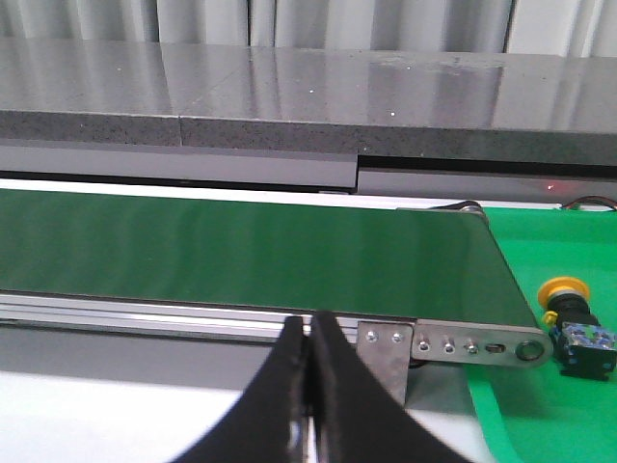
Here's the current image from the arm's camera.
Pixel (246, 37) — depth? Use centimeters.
117.5 cm
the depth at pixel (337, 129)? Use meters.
0.572 m
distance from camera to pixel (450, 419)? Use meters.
0.311 m
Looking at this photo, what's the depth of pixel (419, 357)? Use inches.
11.5 in
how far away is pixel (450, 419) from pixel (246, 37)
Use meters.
1.068 m
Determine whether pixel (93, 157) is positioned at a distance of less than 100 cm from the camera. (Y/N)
Y
